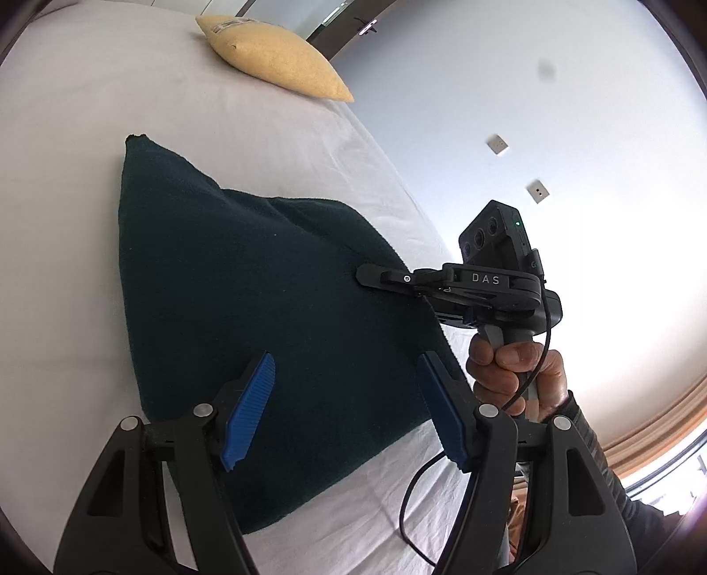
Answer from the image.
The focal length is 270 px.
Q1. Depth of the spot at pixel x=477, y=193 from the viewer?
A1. 1.57 meters

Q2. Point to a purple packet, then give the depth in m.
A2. This image doesn't seem to have a purple packet in it.

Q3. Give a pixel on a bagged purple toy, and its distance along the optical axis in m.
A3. This photo doesn't show any bagged purple toy.

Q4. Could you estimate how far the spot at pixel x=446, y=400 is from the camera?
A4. 0.09 meters

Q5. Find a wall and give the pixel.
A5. x=530, y=111

